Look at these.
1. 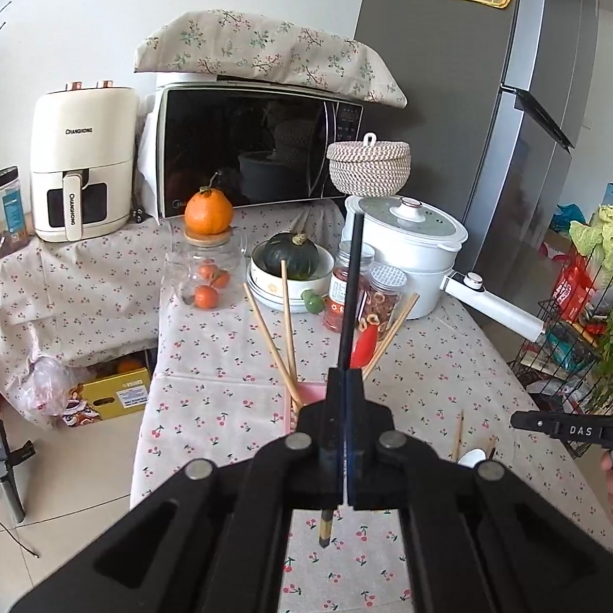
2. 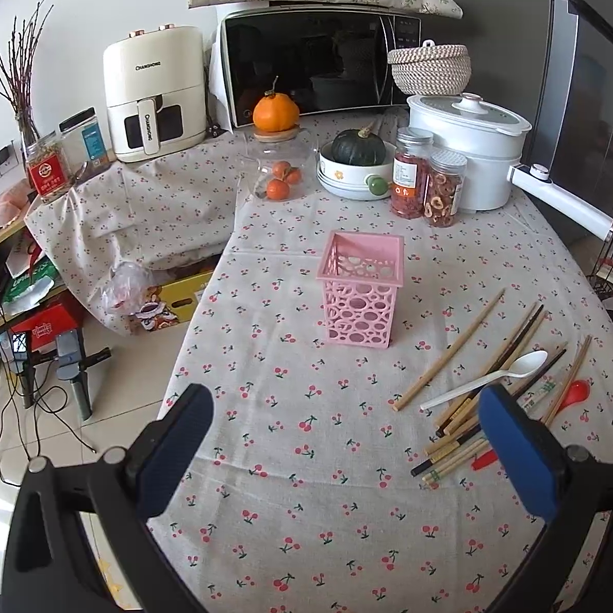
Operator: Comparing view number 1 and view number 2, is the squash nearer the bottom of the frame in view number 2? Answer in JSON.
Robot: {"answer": "no"}
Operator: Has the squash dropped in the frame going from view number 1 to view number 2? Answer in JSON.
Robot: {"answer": "no"}
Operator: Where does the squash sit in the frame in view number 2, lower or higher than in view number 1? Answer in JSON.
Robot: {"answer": "higher"}
